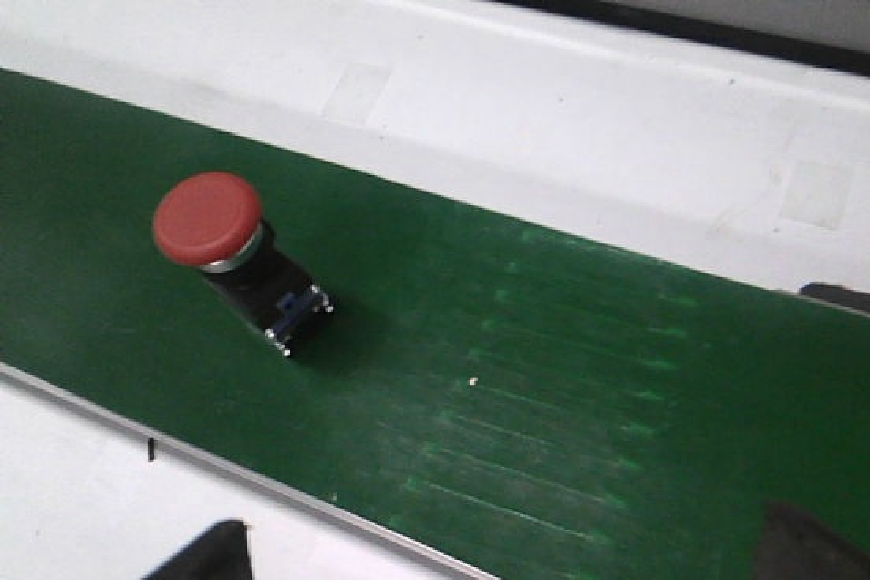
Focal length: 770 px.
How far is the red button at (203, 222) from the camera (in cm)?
25.2
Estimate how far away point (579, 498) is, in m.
0.28
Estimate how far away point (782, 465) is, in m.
0.28
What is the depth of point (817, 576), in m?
0.09
